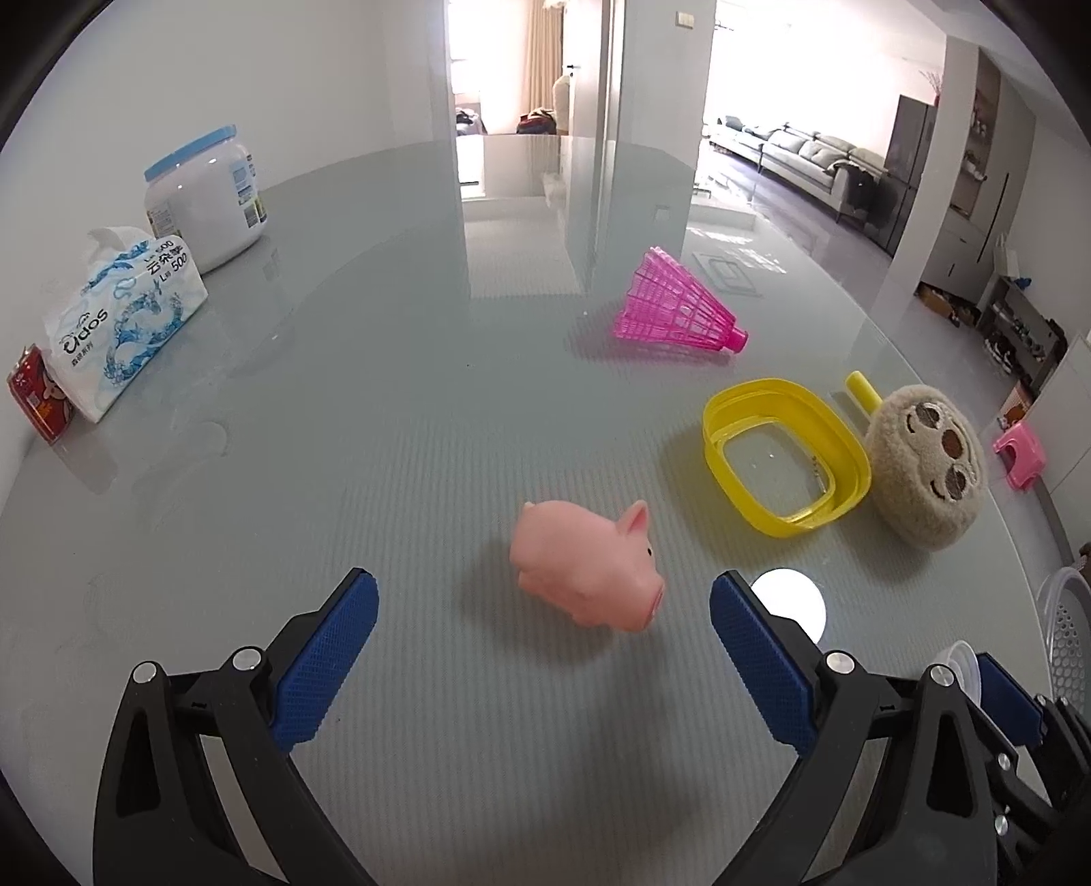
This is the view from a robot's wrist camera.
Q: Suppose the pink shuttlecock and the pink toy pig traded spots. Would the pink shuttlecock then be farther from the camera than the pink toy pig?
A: No.
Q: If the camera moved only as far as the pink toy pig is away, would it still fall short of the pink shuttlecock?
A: Yes.
